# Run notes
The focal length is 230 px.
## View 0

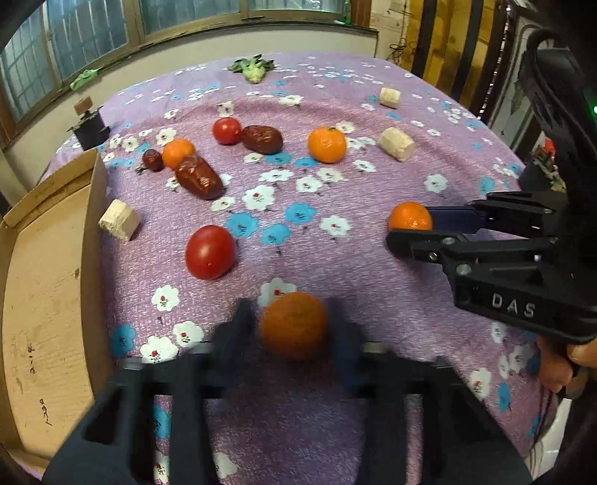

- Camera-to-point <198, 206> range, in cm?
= 17.1
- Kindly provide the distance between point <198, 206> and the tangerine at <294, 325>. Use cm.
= 12.3
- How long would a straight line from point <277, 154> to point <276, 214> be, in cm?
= 7.7
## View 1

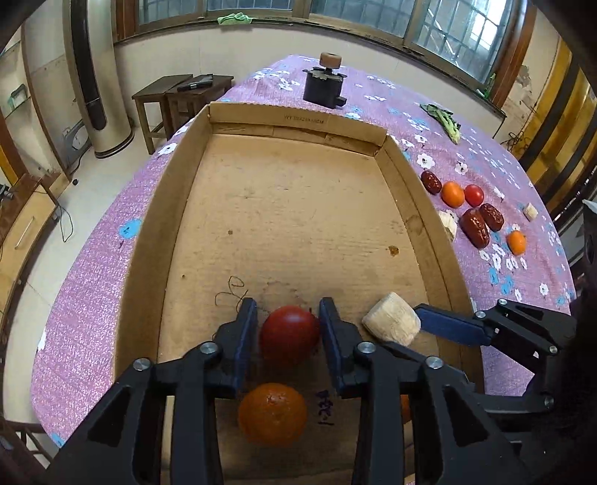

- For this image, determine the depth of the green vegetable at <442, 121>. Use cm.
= 38.9
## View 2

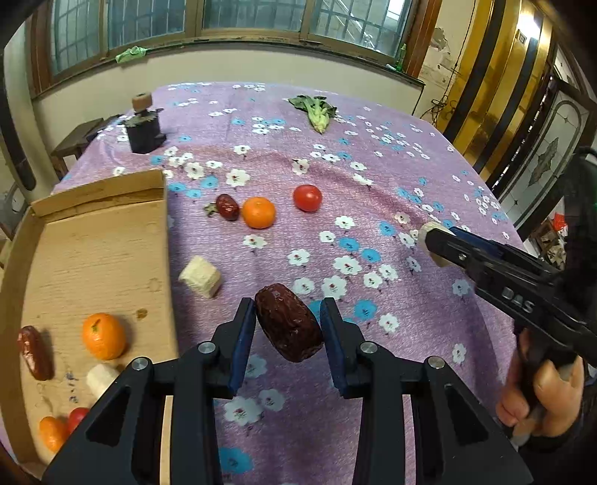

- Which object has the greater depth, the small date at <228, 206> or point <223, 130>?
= point <223, 130>
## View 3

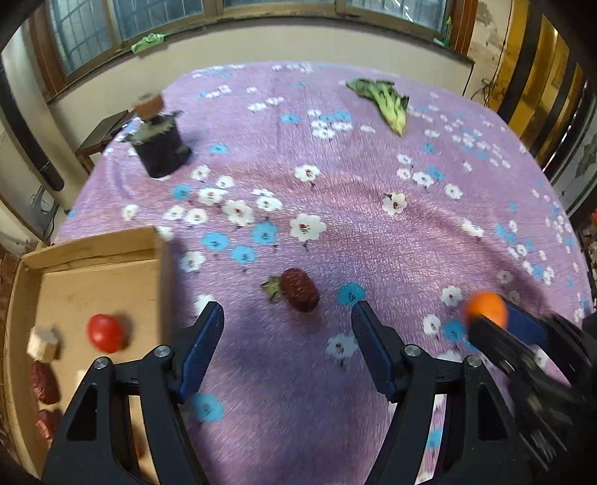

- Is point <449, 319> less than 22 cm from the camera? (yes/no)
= Yes
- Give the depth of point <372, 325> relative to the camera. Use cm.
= 9.1
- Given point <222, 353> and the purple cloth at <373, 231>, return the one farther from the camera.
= purple cloth at <373, 231>
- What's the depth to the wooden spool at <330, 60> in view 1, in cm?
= 26.0
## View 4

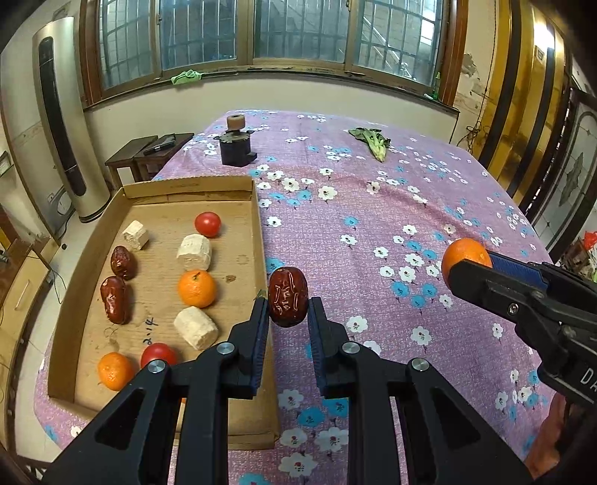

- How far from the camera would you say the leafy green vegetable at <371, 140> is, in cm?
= 49.9
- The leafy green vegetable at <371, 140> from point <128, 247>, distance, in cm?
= 54.8
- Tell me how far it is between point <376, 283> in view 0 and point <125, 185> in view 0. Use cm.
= 25.0
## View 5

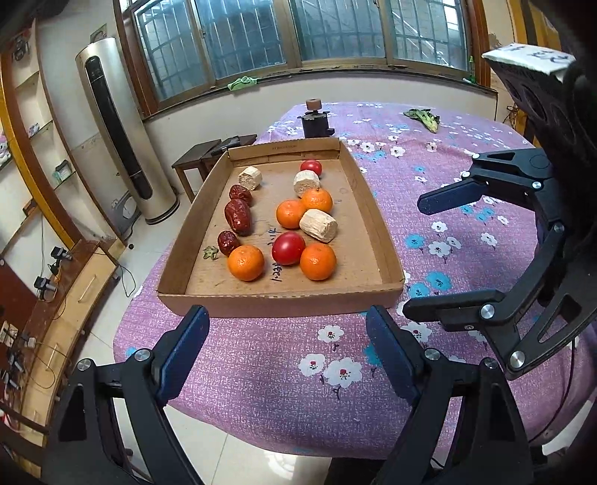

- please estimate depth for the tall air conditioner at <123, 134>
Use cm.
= 124.9
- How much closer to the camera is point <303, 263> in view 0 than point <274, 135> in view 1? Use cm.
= 8.8
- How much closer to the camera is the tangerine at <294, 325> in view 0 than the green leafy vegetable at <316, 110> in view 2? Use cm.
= 30.3
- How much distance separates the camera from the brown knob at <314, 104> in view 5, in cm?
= 42.7
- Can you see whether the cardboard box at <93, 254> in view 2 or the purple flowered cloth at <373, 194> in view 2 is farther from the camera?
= purple flowered cloth
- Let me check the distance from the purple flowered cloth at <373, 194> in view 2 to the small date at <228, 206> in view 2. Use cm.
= 17.7
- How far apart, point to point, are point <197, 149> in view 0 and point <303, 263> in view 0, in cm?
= 17.2
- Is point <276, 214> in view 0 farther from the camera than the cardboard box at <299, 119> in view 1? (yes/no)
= No
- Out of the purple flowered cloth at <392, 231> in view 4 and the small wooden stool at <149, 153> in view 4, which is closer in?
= purple flowered cloth
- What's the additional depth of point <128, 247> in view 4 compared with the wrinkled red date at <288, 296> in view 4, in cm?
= 12.7
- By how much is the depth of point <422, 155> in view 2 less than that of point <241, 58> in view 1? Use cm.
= 59.5
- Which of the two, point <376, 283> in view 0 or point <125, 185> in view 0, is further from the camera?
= point <125, 185> in view 0
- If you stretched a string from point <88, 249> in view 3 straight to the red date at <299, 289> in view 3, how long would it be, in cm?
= 18.0
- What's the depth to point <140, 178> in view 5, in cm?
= 152.7
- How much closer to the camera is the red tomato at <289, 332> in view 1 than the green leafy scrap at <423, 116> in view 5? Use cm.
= 40.6
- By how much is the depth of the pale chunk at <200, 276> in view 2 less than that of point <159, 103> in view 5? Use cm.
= 137.0
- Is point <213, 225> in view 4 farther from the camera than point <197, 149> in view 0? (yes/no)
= Yes
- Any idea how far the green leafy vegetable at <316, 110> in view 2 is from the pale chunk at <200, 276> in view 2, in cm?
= 39.9
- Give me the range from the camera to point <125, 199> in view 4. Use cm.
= 27.7
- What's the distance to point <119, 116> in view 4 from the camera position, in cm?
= 117.8
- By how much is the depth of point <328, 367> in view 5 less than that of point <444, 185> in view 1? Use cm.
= 7.9
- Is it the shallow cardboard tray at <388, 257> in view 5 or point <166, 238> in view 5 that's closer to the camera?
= shallow cardboard tray at <388, 257> in view 5
